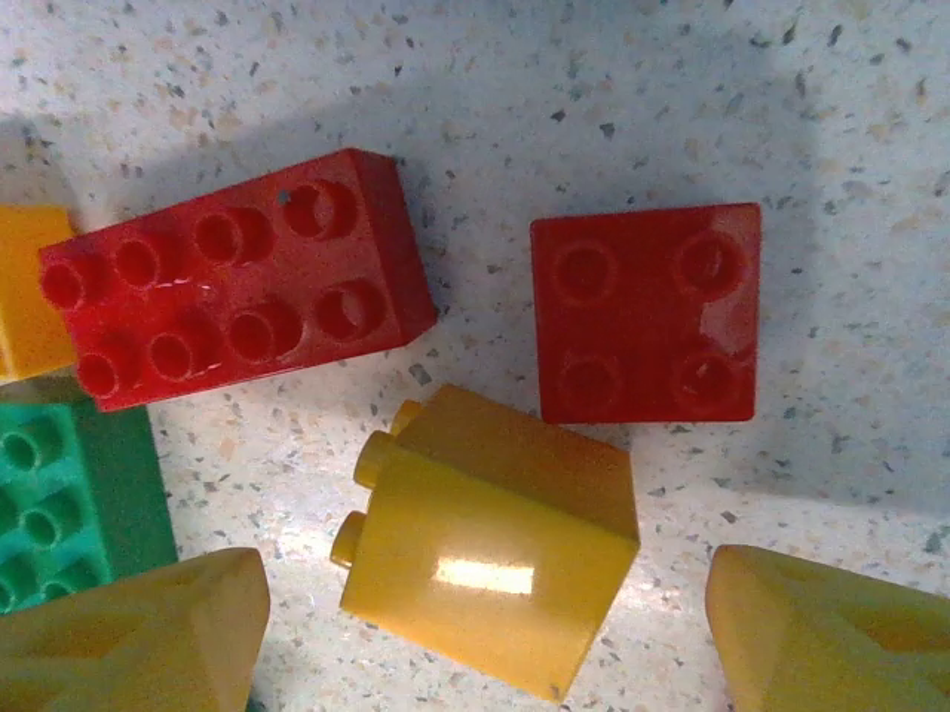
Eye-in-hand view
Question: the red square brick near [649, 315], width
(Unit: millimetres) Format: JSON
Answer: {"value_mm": 31}

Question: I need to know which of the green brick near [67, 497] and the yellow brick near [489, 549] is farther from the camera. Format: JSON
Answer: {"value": "green brick"}

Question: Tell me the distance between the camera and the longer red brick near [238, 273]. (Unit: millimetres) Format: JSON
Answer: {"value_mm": 95}

